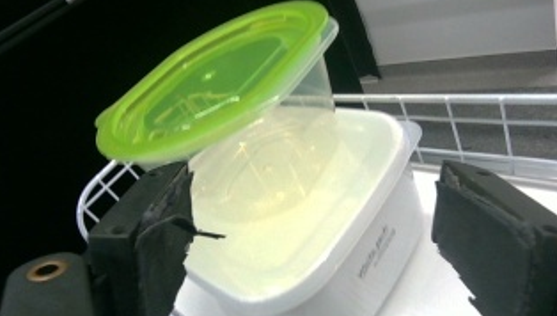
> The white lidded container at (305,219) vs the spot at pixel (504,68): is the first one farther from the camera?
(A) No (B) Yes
(A) No
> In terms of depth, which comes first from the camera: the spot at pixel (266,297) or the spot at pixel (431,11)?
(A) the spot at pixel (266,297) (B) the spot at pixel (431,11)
(A) the spot at pixel (266,297)
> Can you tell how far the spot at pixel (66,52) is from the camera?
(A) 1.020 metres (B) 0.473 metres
(A) 1.020 metres
